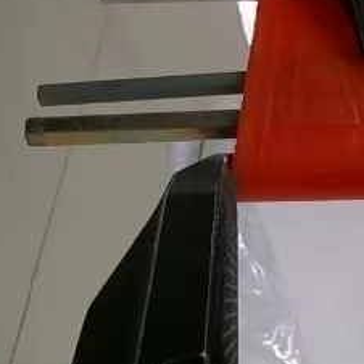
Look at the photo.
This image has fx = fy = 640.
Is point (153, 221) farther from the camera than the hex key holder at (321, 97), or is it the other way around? hex key holder at (321, 97)
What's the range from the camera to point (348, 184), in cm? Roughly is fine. 10
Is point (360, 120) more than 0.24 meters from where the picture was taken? no
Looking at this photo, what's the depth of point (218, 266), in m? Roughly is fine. 0.07
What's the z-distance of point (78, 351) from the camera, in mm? 67
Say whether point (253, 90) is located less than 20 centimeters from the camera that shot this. yes
